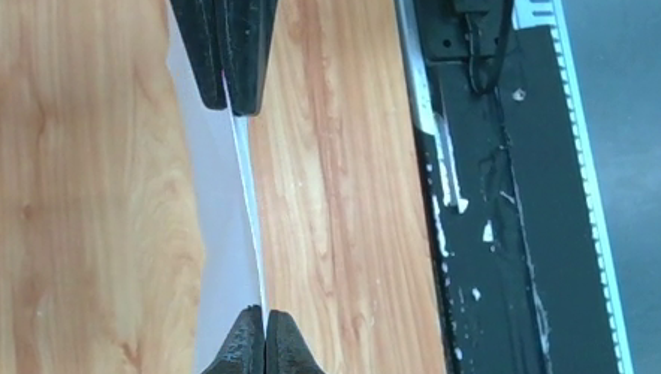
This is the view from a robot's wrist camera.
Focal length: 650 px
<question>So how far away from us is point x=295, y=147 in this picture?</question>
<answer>44.2 centimetres</answer>
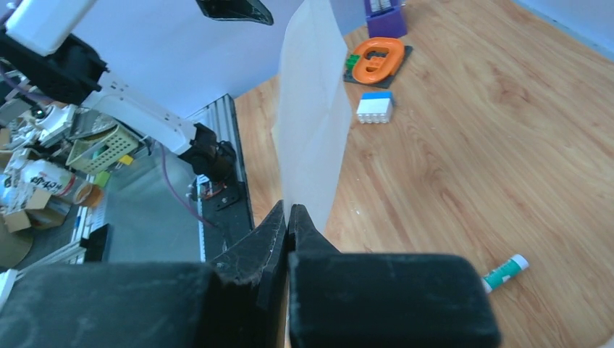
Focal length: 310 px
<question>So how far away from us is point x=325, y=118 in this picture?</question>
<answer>17.7 centimetres</answer>
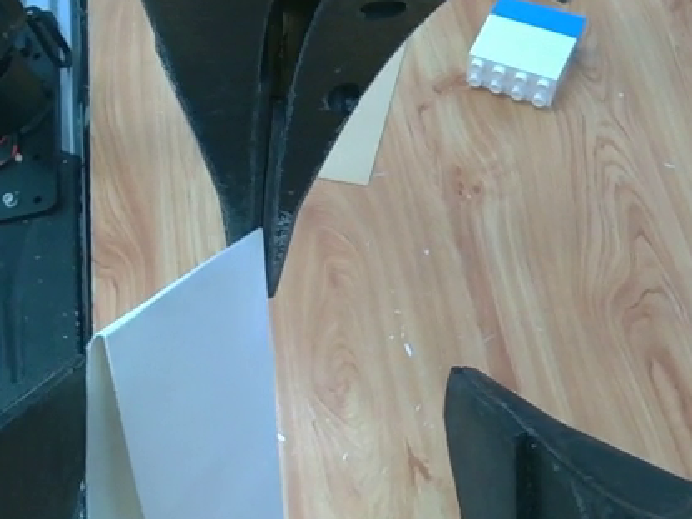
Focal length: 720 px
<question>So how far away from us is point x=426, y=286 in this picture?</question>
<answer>47.8 centimetres</answer>
